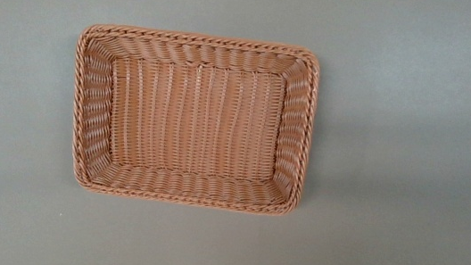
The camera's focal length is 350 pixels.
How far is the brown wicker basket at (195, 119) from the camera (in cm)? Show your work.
Physical span ≈ 34.5 cm
Opposite edges: (75, 105), (311, 133)
Span in pixels = sqrt((311 - 75)^2 + (133 - 105)^2) = 238 px
Depth = focal length * physical span / span in pixels = 350 * 34.5 / 238 = 50.7 cm
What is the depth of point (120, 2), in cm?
53.2
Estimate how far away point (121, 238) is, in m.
0.60
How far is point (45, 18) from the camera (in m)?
0.54
